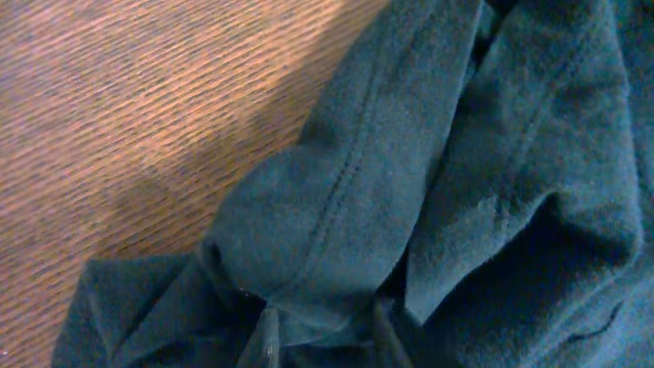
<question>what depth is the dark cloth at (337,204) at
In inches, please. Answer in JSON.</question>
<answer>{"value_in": 3.3}</answer>
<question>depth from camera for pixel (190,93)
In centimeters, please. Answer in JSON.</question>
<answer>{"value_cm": 10.1}</answer>
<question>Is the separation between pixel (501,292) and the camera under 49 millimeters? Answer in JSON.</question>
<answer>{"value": false}</answer>
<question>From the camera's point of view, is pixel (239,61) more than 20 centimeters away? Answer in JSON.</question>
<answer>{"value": false}</answer>
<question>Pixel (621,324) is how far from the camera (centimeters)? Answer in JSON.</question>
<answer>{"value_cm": 9.8}</answer>
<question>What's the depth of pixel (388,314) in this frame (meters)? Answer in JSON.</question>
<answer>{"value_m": 0.074}</answer>
